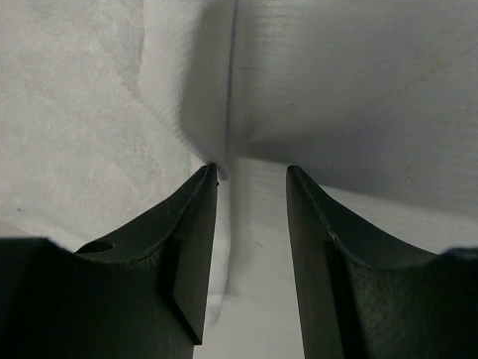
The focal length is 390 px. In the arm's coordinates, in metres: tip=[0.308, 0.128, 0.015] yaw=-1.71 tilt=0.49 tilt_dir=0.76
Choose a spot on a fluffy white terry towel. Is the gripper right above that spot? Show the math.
Fluffy white terry towel: at (80, 52)
Going straight down, the gripper lands at: (258, 161)
Offset right in the picture ≈ -0.074 m
Offset up in the picture ≈ 0.037 m
Picture right, in the arm's axes = (cos(yaw), sin(yaw)) = (cos(-1.71), sin(-1.71)) = (-0.139, -0.990)
Picture up, in the arm's axes = (-sin(yaw), cos(yaw)) = (0.990, -0.139)
Move = offset right × picture right + offset up × picture up = -0.074 × (-0.139, -0.990) + 0.037 × (0.990, -0.139) = (0.047, 0.068) m
Goal = tip + move = (0.308, 0.128) + (0.047, 0.068) = (0.355, 0.196) m
Distance to move = √(0.047² + 0.068²) = 0.083 m
Lined up (within 0.02 m)? 0.083 ≥ 0.02, so no
